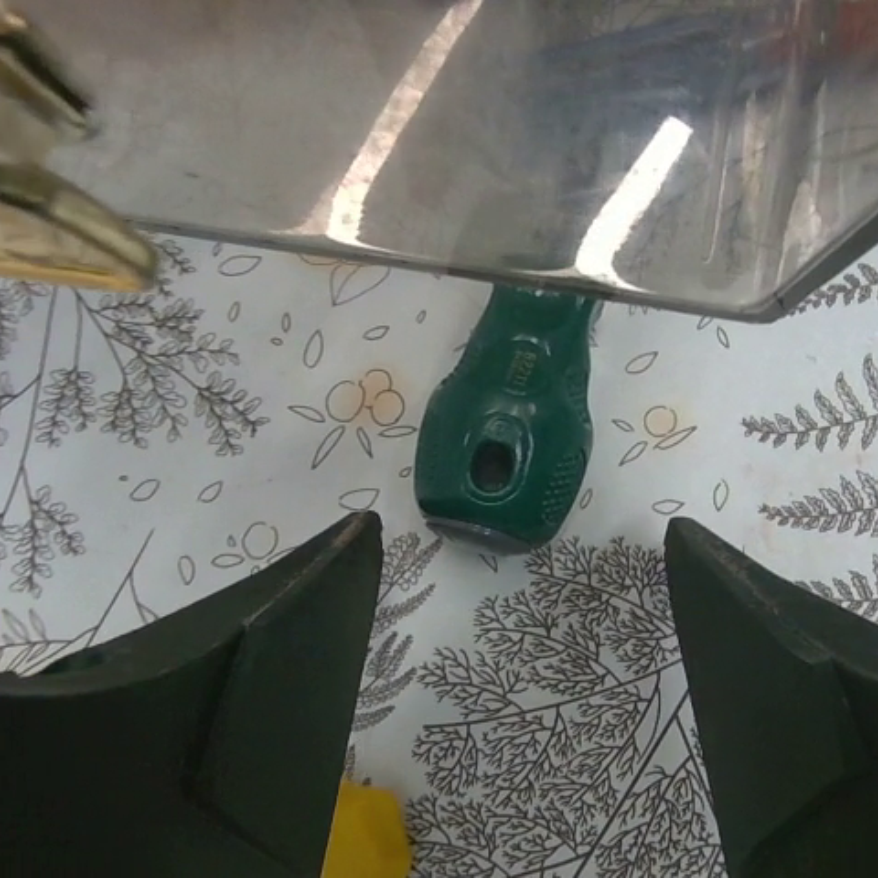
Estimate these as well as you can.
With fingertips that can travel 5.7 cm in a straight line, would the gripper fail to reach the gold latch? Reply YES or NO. YES
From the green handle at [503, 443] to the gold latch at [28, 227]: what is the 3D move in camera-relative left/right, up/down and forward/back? left by 3 cm / up by 2 cm / back by 8 cm
